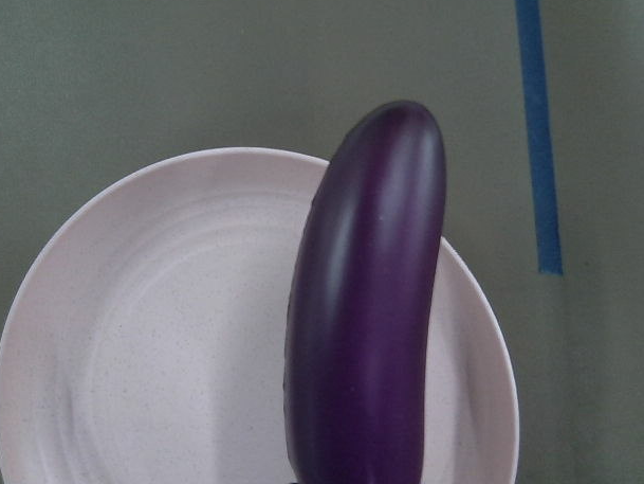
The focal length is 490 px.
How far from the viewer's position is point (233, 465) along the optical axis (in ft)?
0.75

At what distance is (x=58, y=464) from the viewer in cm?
22.5

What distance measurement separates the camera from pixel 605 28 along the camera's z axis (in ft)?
0.72

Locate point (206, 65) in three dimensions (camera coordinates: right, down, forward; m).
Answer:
(-0.056, -0.086, 0.241)

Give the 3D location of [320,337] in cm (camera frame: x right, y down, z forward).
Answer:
(0.0, 2.9, 15.1)

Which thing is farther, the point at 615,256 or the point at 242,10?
the point at 242,10

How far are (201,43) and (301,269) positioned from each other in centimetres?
14.2

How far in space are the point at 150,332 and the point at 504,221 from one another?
173 millimetres

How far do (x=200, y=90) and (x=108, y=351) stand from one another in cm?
13.3

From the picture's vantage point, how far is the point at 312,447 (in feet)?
0.48

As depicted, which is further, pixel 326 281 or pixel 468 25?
pixel 468 25

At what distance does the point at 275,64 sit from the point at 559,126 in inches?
5.28

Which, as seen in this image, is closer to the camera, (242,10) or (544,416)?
(544,416)

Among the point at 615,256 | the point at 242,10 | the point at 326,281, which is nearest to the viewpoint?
the point at 326,281

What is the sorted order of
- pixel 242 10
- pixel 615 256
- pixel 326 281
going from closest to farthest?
pixel 326 281, pixel 615 256, pixel 242 10

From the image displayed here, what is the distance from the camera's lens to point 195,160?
21.0 centimetres

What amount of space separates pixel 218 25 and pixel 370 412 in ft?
0.64

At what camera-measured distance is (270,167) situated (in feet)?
0.70

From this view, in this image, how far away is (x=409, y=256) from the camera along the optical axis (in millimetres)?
157

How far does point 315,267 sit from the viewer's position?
15.6 centimetres

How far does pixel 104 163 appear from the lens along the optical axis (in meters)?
0.25

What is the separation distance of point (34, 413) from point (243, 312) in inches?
4.13

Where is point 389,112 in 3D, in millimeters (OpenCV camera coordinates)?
(25, -47, 179)
